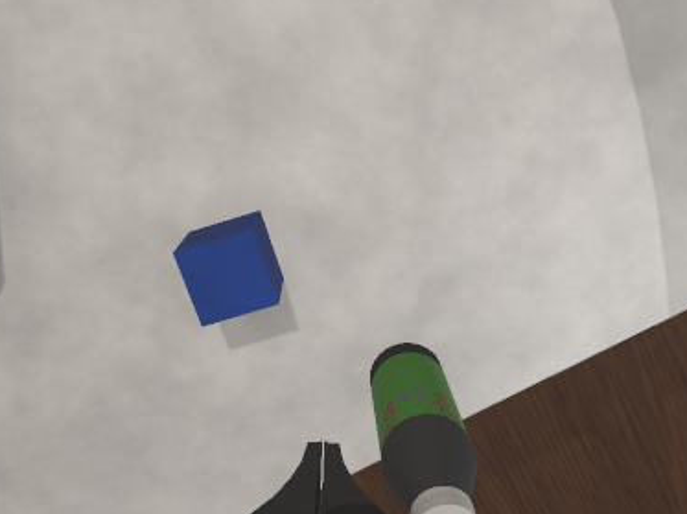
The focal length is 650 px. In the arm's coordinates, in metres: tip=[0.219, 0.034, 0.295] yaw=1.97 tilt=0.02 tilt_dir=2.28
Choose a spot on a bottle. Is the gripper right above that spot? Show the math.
Bottle: at (424, 448)
Going straight down, the gripper lands at: (323, 206)
Error right in the image ≈ 0.053 m
Error up in the image ≈ -0.095 m
Image right, in the arm's axes = (cos(yaw), sin(yaw)) = (cos(1.97), sin(1.97)) = (-0.389, 0.921)
Image up, in the arm's axes = (-sin(yaw), cos(yaw)) = (-0.921, -0.389)
Move = error right × image right + error up × image up = 0.053 × (-0.389, 0.921) + (-0.095) × (-0.921, -0.389) = (0.067, 0.086) m
New position = tip + move = (0.219, 0.034) + (0.067, 0.086) = (0.286, 0.120) m
Length of the move = √(0.067² + 0.086²) = 0.109 m
Lined up (within 0.02 m)? 0.109 ≥ 0.02, so no
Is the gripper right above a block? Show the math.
Block: at (231, 268)
Going straight down, the gripper lands at: (323, 206)
Error right in the image ≈ -0.051 m
Error up in the image ≈ -0.027 m
Image right, in the arm's axes = (cos(yaw), sin(yaw)) = (cos(1.97), sin(1.97)) = (-0.389, 0.921)
Image up, in the arm's axes = (-sin(yaw), cos(yaw)) = (-0.921, -0.389)
Move = error right × image right + error up × image up = -0.051 × (-0.389, 0.921) + (-0.027) × (-0.921, -0.389) = (0.045, -0.036) m
New position = tip + move = (0.219, 0.034) + (0.045, -0.036) = (0.264, -0.002) m
Length of the move = √(0.045² + (-0.036)²) = 0.058 m
Lined up (within 0.02 m)? 0.058 ≥ 0.02, so no
